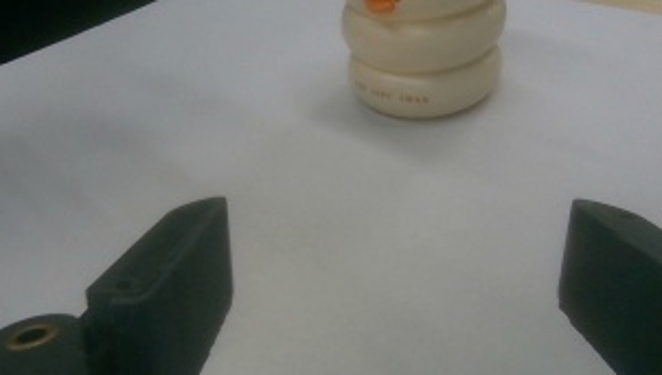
Which one is farther, camera-wise: the spot at pixel (165, 82) or the spot at pixel (579, 152)?
spot at pixel (165, 82)
delta depth the spot at pixel (66, 29) vs the spot at pixel (253, 354)? Answer in cm. Round it.
48
Is the spot at pixel (290, 255) further back in the scene than the spot at pixel (439, 305)? Yes or no?
Yes
Estimate how far from the lens the spot at pixel (483, 262) is. Answer in cm. Round it.
22
What distance is there between the spot at pixel (290, 255) and the spot at pixel (253, 354)? Answer in cm. Round it.
5
Measure how far the spot at pixel (483, 262) and the spot at pixel (579, 152) are from each other. Answer in cm. Round it.
10
